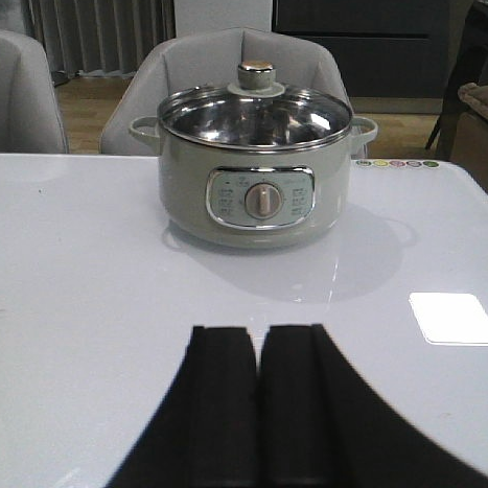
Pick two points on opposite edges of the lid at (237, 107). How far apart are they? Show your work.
Real size ≈ 23.4 cm
Edge pixels: (159, 107), (348, 107)
Size in pixels = 348 − 159 = 189 px
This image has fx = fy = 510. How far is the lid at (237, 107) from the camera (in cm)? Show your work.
Distance from the camera = focal length × real size / size in pixels = 510 × 23.4 / 189 = 63.1 cm
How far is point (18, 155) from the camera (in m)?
0.84
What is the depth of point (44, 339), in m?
0.49
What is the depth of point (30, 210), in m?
0.69
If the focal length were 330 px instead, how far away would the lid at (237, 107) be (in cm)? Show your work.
Distance from the camera = focal length × real size / size in pixels = 330 × 23.4 / 189 = 40.9 cm
